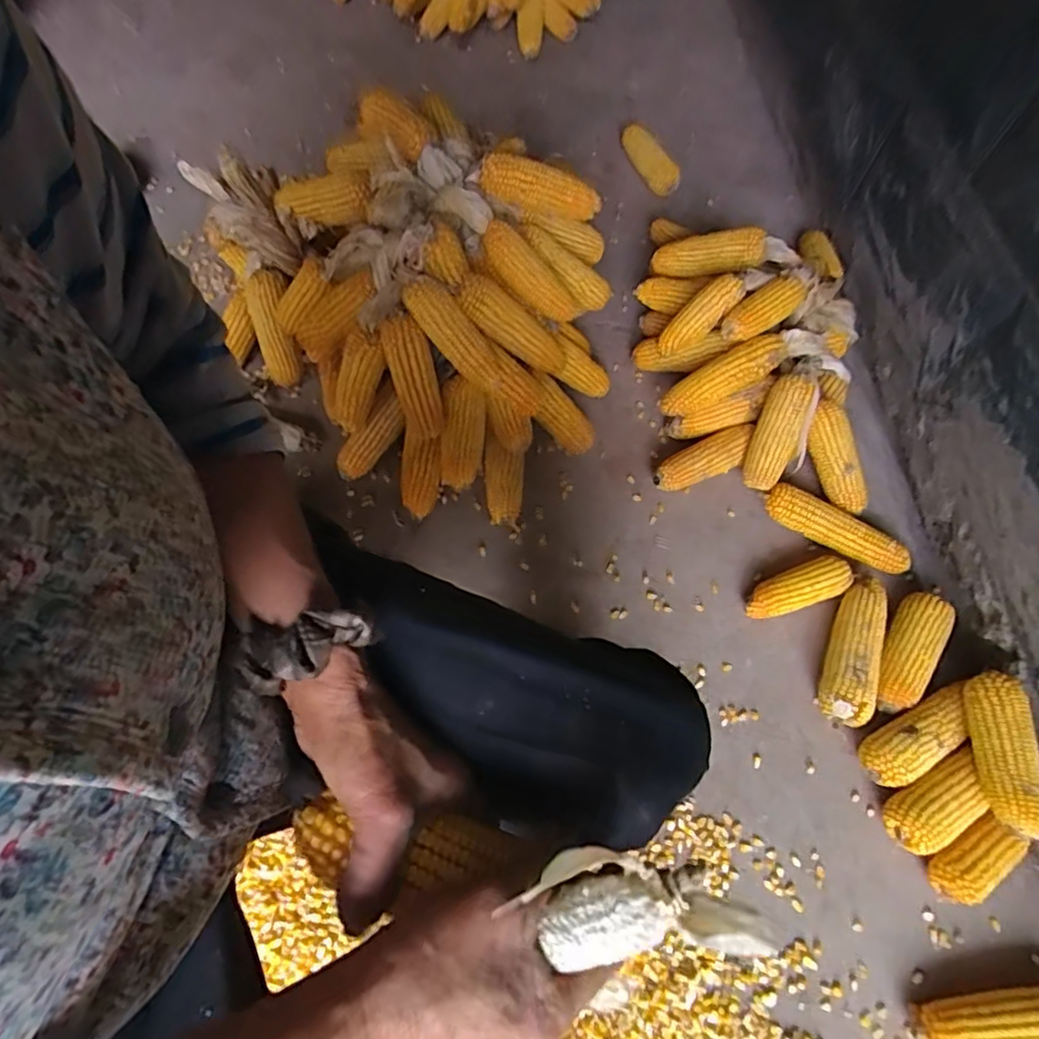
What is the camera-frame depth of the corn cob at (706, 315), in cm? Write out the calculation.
Edge pixels: (661, 354), (740, 275)
True span across the view ~ 16.7 cm
Span in pixels = sqrt((740 - 661)**2 + (354 - 275)**2) = 112 px
Focal length ~ 610 px
Distance = focal length * true span / span in pixels = 610 * 16.7 / 112 = 91.0 cm
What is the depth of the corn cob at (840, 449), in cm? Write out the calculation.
Edge pixels: (822, 397), (854, 514)
True span across the view ~ 17.6 cm
Span in pixels = sqrt((854 - 822)**2 + (514 - 397)**2) = 121 px
Distance = focal length * true span / span in pixels = 610 * 17.6 / 121 = 88.7 cm
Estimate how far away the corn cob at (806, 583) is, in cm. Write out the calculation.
Edge pixels: (744, 606), (852, 568)
True span across the view ~ 15.5 cm
Span in pixels = sqrt((852 - 744)**2 + (606 - 568)**2) = 114 px
Distance = focal length * true span / span in pixels = 610 * 15.5 / 114 = 82.9 cm
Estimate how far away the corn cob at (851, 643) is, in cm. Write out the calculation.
Edge pixels: (862, 576), (842, 725)
True span across the view ~ 19.5 cm
Span in pixels = sqrt((862 - 842)**2 + (725 - 576)**2) = 150 px
Distance = focal length * true span / span in pixels = 610 * 19.5 / 150 = 79.3 cm
